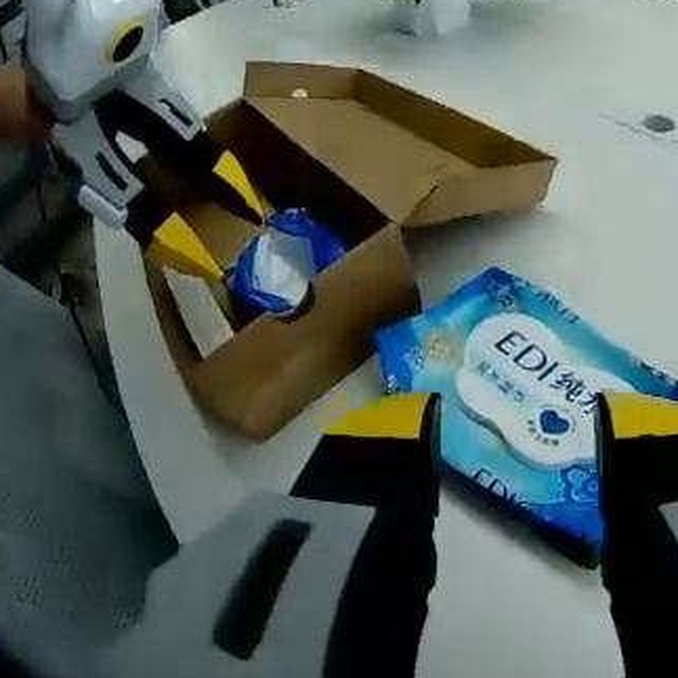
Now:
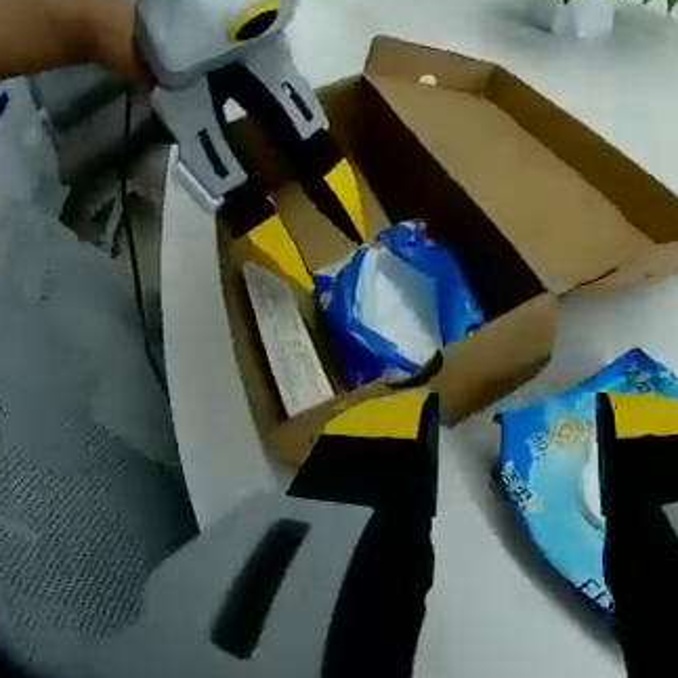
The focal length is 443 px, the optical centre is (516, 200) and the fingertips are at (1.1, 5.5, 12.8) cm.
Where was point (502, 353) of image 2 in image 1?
[364, 281]
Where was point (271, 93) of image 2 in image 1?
[152, 110]
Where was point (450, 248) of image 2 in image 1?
[328, 225]
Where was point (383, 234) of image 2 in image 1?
[270, 219]
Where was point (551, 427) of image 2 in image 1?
[423, 342]
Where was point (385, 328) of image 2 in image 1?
[280, 291]
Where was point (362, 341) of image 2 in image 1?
[260, 300]
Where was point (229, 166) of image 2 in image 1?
[127, 180]
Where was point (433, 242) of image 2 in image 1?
[314, 222]
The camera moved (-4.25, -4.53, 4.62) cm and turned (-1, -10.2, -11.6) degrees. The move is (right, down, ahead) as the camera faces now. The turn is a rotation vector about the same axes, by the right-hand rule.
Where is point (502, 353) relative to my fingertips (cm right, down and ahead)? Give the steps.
Same point in image 1: (364, 281)
Lens distortion: small
Without the rotation = (364, 281) rotated by (1, 10.2, 11.6) degrees = (436, 247)
Shift in y = 247 - 353 = -106 px
Pixels from centre = 247 - 200 = 47 px
Depth = (focal length × move down - pixels from centre × move ahead) / shift = (443 × (-4.53) - 47 × 4.62) / (-106) = (-2006.79 - 217.14) / (-106) = -2223.93 / (-106) = 21.0 cm
Right of the camera ≈ -0.7 cm
Down from the camera ≈ 7.6 cm
From the fingertips = (right, down, depth) - fingertips = (-0.7, 7.6, 21.0) - (1.1, 5.5, 12.8) = (-1.8, 2.1, 8.2) cm
Would closing now pinch that exact spot? no
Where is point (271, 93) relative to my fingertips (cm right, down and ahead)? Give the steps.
Same point in image 1: (152, 110)
Lens distortion: too large to triangulate
Depth by eye ≈ 20.7 cm
Right of the camera ≈ -13.1 cm
Down from the camera ≈ -5.8 cm
From the fingertips = (right, down, depth) - fingertips = (-13.1, -5.8, 20.7) - (1.1, 5.5, 12.8) = (-14.2, -11.3, 7.9) cm
Would closing now pinch that exact spot? no
